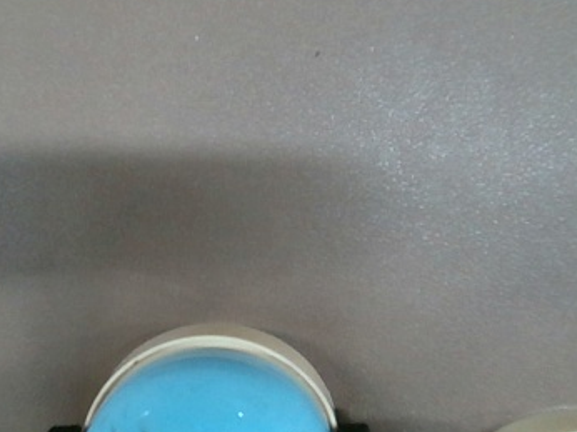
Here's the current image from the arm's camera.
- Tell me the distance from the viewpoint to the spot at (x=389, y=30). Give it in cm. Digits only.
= 15.5
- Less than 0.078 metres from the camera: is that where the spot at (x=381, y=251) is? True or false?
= False
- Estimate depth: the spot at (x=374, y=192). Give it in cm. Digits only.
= 15.7
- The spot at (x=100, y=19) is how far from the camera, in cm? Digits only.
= 15.4
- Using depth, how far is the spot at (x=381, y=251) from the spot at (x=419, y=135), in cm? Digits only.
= 2.9
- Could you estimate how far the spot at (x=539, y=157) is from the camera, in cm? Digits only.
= 15.7
